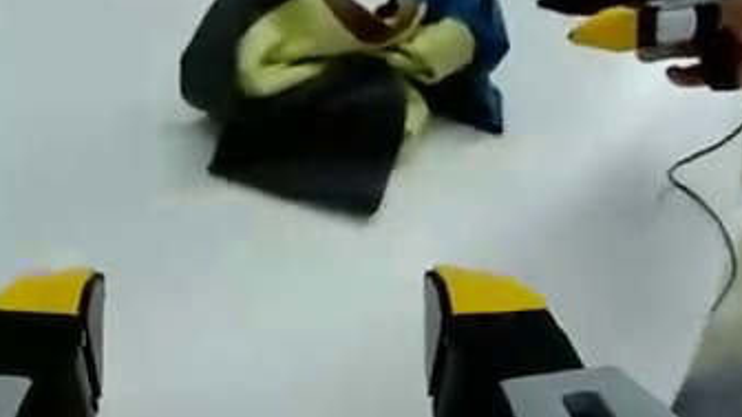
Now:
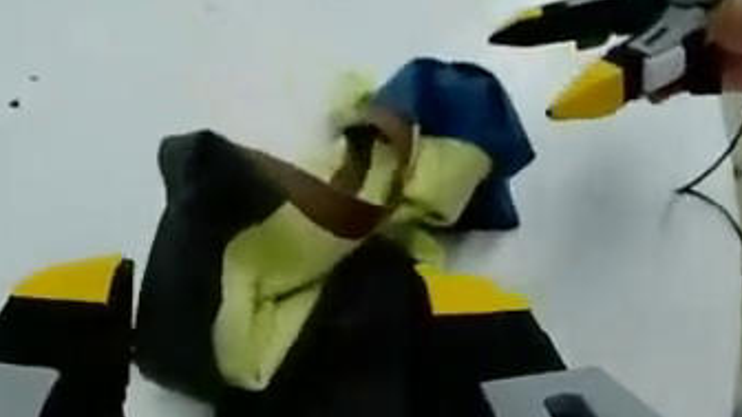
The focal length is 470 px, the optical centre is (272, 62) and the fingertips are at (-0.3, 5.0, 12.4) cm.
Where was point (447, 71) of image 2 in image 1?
out of view
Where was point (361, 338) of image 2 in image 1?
[344, 115]
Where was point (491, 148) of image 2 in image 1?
[476, 32]
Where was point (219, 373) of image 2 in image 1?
[235, 72]
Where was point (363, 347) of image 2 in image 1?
[348, 125]
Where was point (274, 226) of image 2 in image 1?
[303, 0]
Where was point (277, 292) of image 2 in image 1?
[292, 57]
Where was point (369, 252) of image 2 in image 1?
[367, 63]
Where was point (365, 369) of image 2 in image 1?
[343, 152]
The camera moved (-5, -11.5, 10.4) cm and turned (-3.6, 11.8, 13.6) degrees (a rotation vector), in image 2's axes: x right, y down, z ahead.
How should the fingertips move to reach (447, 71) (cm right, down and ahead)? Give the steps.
Same point in image 1: out of view, so can't triangulate
Estimated depth: about 27.5 cm
Right of the camera: about 10.8 cm
Down from the camera: about 0.6 cm
Offset = (right, down, depth) - fingertips = (10.8, 0.6, 27.5) - (-0.3, 5.0, 12.4) = (11.1, -4.4, 15.1) cm
Between the fingers? no
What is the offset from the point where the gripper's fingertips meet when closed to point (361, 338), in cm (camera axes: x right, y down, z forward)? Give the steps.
Same point in image 1: (344, 115)
Lens distortion: too large to triangulate
Estimated depth: about 18.3 cm
Right of the camera: about 4.0 cm
Down from the camera: about 12.5 cm
Offset = (right, down, depth) - fingertips = (4.0, 12.5, 18.3) - (-0.3, 5.0, 12.4) = (4.3, 7.5, 5.9) cm
Between the fingers? no
